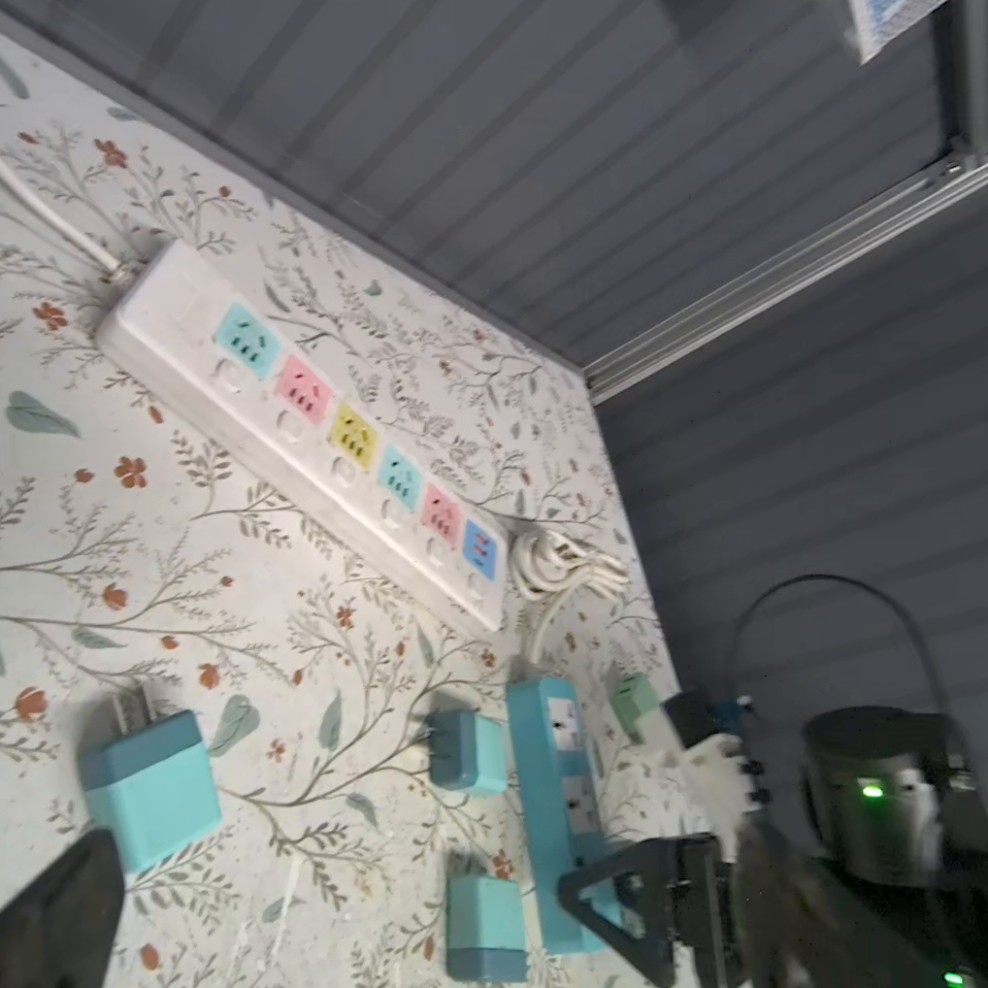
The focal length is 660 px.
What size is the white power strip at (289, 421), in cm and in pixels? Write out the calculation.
True span ≈ 29.6 cm
Opposite edges: (133, 286), (502, 604)
Span in pixels = √((502 − 133)² + (604 − 286)²) = 487 px
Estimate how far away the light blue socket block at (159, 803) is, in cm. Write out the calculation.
True span ≈ 4.5 cm
Opposite edges: (129, 736), (181, 849)
Span in pixels = √((181 − 129)² + (849 − 736)²) = 124 px
Distance from the camera = focal length × true span / span in pixels = 660 × 4.5 / 124 = 24.0 cm
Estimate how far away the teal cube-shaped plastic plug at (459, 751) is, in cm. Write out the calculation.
True span ≈ 4.9 cm
Opposite edges: (430, 751), (506, 751)
Span in pixels = 506 − 430 = 76 px
Distance from the camera = focal length × true span / span in pixels = 660 × 4.9 / 76 = 42.6 cm
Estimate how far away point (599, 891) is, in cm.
40.8
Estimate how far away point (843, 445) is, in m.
0.722
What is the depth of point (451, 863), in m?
0.384
